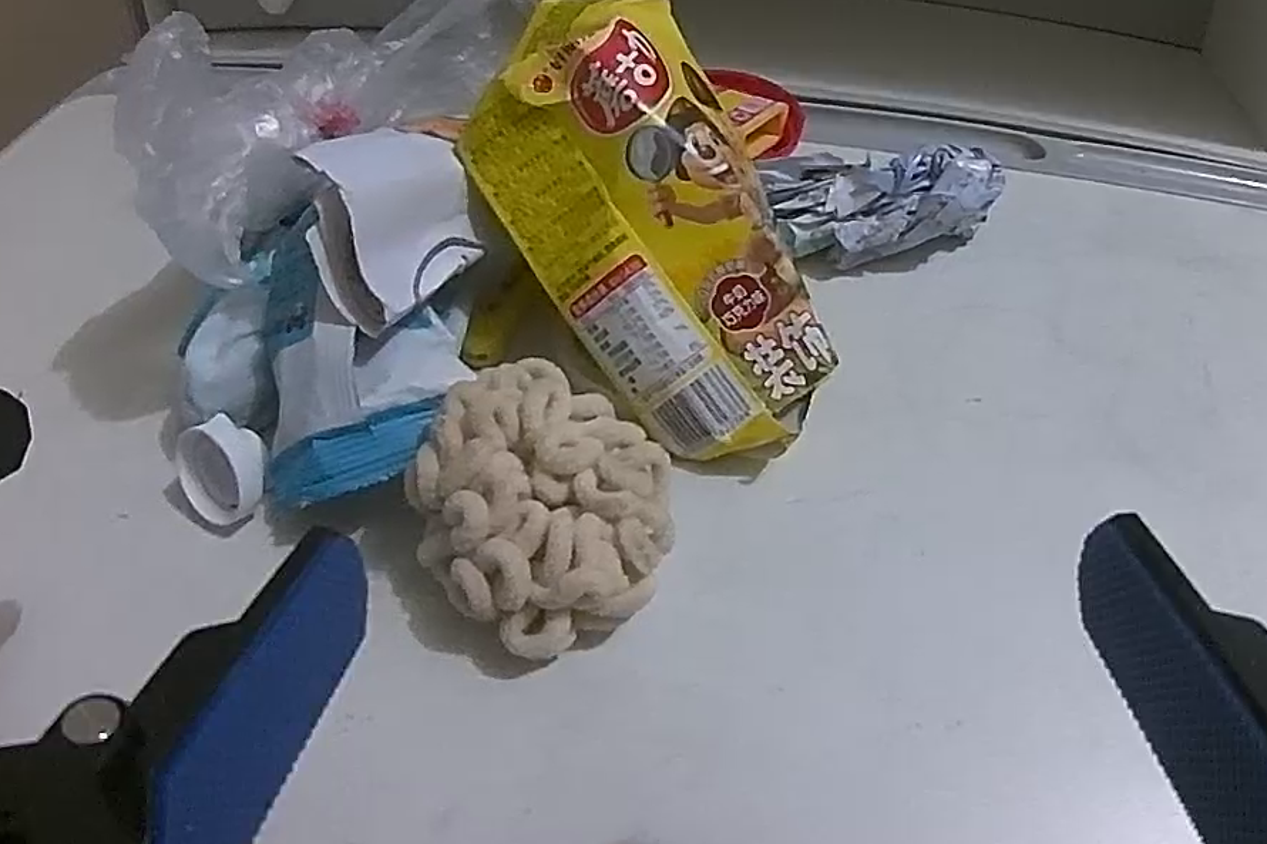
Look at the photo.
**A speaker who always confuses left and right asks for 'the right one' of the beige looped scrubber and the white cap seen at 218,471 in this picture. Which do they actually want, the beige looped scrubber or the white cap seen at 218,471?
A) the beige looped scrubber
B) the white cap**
B)

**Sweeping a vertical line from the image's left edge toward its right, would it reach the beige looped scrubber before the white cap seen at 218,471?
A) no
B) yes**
A)

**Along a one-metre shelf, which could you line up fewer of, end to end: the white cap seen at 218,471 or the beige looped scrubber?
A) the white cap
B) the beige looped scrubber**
B)

